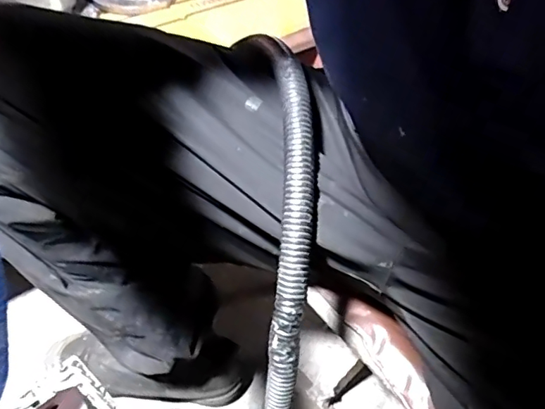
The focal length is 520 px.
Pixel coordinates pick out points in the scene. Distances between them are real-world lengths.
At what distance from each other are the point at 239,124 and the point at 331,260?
0.12m

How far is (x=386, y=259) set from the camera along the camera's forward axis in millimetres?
325

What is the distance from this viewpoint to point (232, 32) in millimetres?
1158

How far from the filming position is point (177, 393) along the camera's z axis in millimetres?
592

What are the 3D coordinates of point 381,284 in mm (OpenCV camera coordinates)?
(73, 53, 341)

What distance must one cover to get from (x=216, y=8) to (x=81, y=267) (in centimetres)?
85.5

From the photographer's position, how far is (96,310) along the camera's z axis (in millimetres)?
454

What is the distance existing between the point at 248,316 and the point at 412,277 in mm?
403

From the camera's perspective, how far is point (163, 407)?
602mm

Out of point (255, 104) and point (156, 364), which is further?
point (156, 364)

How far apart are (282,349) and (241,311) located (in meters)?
0.36

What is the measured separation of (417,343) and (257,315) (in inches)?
14.06

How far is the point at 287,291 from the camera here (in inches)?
13.08

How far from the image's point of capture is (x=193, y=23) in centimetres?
113.5

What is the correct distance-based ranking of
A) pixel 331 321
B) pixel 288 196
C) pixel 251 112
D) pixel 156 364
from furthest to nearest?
pixel 156 364
pixel 331 321
pixel 251 112
pixel 288 196

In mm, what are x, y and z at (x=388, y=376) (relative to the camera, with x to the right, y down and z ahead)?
(92, 137, 398)

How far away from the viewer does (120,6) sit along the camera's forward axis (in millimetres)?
1120

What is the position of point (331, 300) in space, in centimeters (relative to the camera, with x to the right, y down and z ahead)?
(5.2, 8.4, 44.3)

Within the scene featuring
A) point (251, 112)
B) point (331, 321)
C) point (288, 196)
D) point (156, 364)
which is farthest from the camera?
point (156, 364)

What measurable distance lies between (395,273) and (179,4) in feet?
3.23

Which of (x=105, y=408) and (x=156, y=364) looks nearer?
(x=105, y=408)

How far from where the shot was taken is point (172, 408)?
1.981ft

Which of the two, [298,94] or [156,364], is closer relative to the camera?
[298,94]
